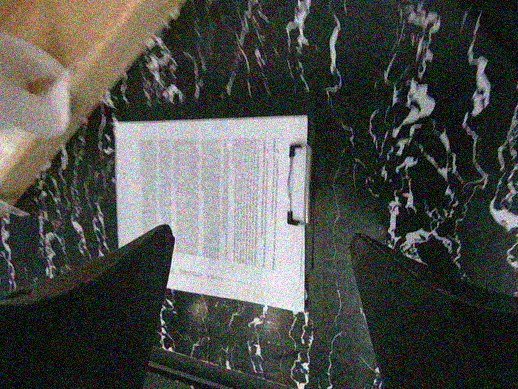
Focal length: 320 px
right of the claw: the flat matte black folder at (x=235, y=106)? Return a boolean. False
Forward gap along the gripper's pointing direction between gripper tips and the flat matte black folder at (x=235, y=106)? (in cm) 26.8
